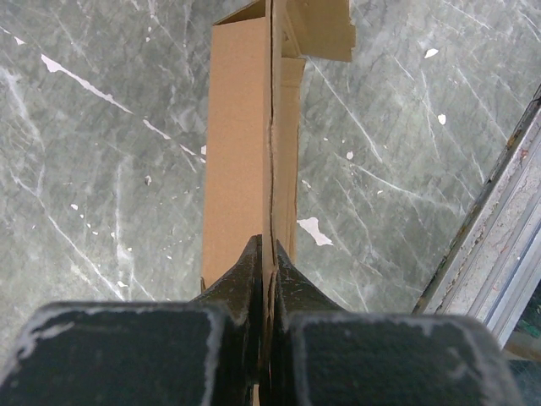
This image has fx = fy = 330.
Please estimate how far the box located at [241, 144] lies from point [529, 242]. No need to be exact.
32 cm.
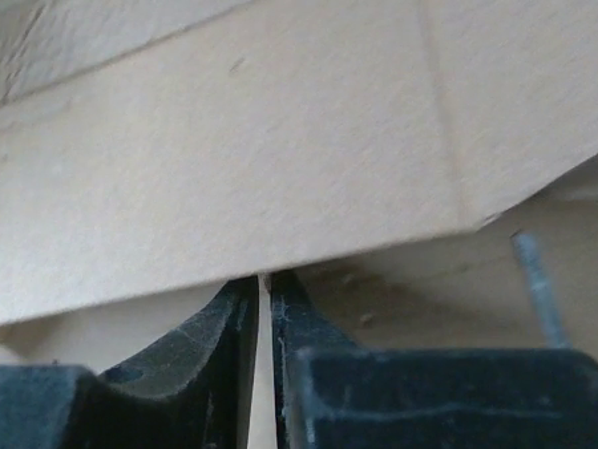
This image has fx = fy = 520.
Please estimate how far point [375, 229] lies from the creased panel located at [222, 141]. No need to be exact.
4 cm.
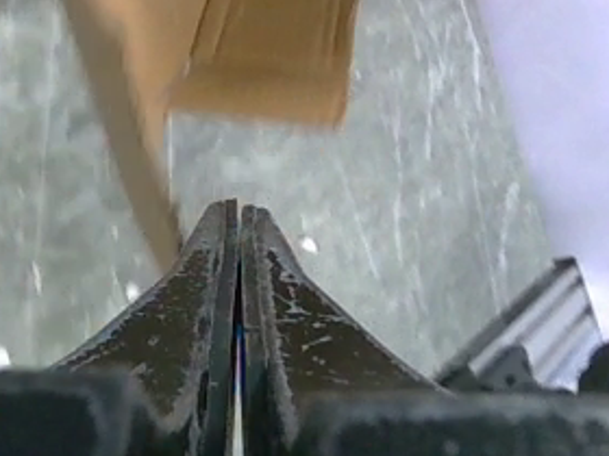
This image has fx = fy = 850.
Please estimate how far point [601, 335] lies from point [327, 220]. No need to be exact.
46 cm.
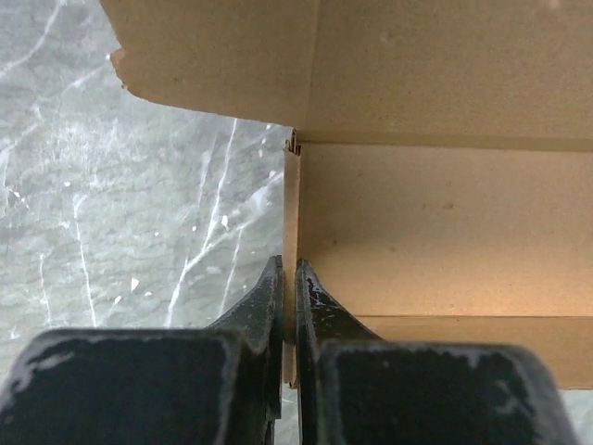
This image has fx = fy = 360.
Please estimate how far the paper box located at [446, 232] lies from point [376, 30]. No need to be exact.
11 cm.
